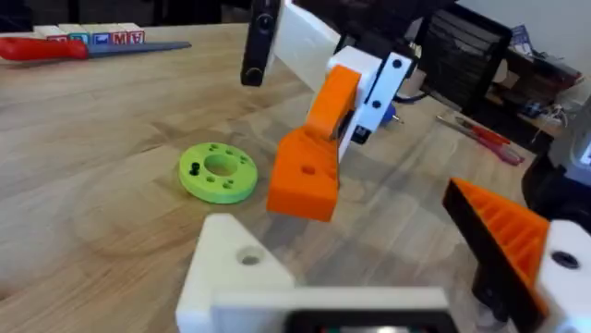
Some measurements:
(1) Can the hand, opened 4 cm, get around the green disc?
Solution: No.
